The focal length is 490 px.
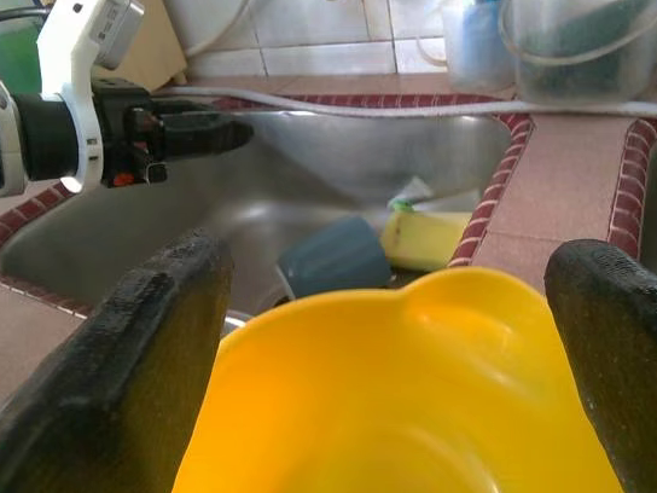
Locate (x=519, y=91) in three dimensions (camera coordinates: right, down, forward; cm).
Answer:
(15.8, -12.8, 39.1)

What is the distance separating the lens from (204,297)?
8.4cm

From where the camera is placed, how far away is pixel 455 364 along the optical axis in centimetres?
14.0

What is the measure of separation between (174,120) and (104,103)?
4.0 centimetres

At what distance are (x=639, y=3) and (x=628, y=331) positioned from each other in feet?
1.133

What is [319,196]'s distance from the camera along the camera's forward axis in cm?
59.7

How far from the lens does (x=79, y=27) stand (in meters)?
0.245

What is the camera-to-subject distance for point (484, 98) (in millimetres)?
435

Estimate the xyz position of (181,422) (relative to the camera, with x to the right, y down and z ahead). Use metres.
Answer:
(-0.023, 0.027, 0.077)

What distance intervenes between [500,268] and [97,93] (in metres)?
0.238

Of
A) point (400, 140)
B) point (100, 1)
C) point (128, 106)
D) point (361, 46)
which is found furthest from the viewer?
point (361, 46)

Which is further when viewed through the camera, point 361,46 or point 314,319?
point 361,46

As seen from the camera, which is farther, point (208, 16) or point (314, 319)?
point (208, 16)

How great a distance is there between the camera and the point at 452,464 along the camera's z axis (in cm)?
13.9

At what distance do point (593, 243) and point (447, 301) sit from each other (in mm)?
55

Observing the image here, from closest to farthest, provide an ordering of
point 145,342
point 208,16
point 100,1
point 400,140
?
point 145,342, point 100,1, point 400,140, point 208,16

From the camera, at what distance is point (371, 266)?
49.5 cm

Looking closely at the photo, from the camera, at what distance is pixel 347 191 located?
1.883 feet

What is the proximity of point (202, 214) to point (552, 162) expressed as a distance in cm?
42.9

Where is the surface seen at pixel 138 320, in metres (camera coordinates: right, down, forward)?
(-0.026, 0.010, 0.067)

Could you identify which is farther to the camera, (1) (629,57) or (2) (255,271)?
(2) (255,271)

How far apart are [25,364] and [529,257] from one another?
284 millimetres

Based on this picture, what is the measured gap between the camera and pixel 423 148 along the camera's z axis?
1.579ft
